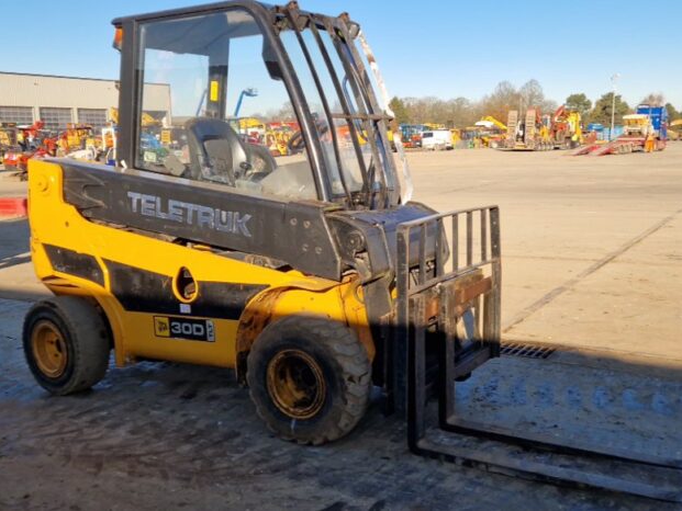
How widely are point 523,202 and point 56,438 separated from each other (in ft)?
49.1

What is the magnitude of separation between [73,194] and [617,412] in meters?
3.98

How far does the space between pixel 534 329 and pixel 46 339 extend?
166 inches

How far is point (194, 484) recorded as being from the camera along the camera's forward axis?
12.5 ft

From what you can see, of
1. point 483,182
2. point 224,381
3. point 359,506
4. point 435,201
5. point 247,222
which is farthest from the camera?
point 483,182

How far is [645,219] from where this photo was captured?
13.7 m

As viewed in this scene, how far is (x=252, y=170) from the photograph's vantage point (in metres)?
4.54

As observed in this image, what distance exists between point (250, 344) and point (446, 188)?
19092 mm

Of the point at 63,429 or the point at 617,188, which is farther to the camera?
the point at 617,188

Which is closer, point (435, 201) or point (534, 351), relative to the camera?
point (534, 351)

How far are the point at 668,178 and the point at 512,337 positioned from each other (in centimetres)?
2032

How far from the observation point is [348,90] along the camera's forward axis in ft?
15.2

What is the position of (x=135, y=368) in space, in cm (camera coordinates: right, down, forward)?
(-168, 93, 584)

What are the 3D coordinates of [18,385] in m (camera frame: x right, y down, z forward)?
(-2.49, 1.01, 5.54)

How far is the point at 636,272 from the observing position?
8.87 meters

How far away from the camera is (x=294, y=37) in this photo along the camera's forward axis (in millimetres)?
4345

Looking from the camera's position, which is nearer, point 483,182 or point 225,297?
point 225,297

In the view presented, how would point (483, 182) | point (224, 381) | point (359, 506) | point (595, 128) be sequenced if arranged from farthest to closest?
point (595, 128)
point (483, 182)
point (224, 381)
point (359, 506)

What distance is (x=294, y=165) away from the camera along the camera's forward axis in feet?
14.4

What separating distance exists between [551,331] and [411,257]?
9.22ft

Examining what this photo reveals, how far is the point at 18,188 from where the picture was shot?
91.9 ft

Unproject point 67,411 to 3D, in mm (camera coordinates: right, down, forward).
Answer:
(-1888, 1082, 4936)

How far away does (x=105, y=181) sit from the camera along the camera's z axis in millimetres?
4827
